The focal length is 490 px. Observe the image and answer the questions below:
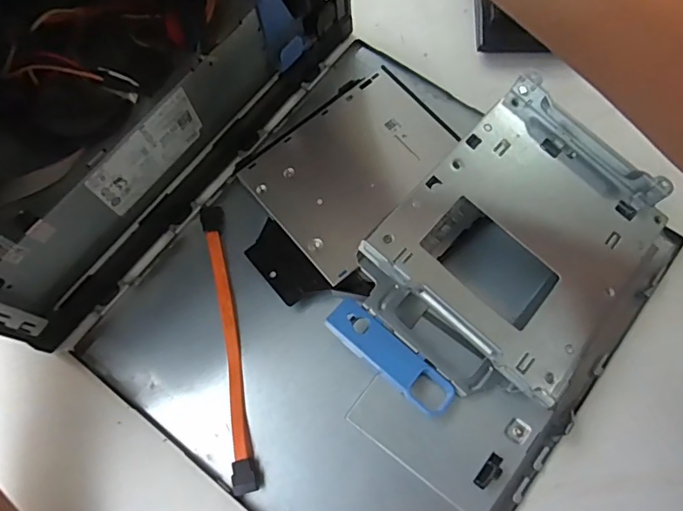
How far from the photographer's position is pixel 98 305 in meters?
0.322

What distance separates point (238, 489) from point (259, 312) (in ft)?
0.348

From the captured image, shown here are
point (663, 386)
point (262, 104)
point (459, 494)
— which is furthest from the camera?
point (262, 104)

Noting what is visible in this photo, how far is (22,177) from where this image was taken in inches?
10.75

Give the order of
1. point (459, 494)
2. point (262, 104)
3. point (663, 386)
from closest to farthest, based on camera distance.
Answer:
point (459, 494)
point (663, 386)
point (262, 104)

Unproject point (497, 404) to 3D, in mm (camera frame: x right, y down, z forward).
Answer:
(89, 86, 274)

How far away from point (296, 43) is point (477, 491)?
30.3 centimetres

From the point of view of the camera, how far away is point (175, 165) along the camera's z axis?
0.331 metres

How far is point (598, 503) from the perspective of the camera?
26.3cm

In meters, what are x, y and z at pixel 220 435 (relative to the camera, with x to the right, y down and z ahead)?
(-0.072, 0.108, 0.289)

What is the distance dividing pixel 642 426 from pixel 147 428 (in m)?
0.291

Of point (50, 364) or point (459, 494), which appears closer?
point (459, 494)

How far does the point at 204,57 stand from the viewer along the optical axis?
0.303 m

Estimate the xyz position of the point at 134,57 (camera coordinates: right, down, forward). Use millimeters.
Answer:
(-117, -112, 295)

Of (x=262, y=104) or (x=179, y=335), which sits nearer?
(x=179, y=335)

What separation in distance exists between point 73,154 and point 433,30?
262mm

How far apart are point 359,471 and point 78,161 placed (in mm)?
236

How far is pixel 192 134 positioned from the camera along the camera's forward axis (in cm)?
32.9

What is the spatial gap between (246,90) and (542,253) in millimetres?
219

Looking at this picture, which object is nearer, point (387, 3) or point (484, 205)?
point (484, 205)

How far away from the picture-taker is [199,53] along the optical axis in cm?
29.9

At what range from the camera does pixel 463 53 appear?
0.371 meters

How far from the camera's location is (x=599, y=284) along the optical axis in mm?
268
